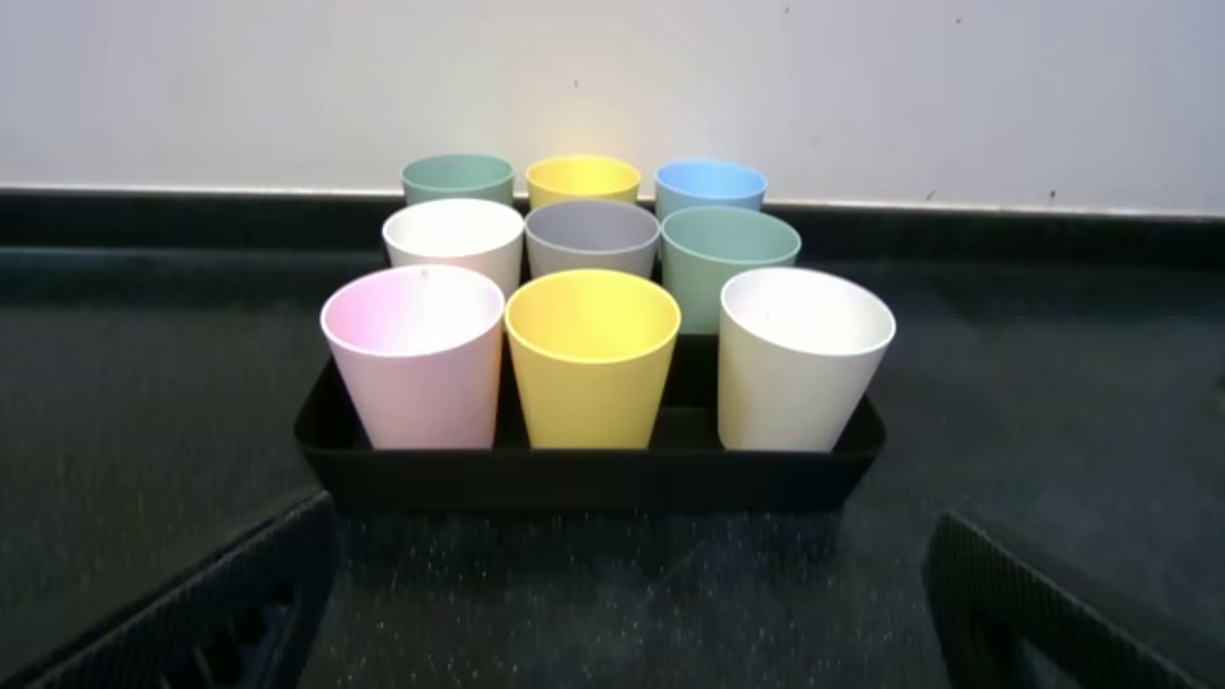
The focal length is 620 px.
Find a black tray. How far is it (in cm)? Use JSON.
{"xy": [682, 475], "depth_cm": 26.5}
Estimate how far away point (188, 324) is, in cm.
39.8
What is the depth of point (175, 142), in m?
0.440
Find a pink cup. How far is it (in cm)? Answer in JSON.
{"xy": [410, 322], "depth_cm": 28.6}
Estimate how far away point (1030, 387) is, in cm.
38.1
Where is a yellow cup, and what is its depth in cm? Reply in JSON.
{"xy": [594, 318], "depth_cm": 29.7}
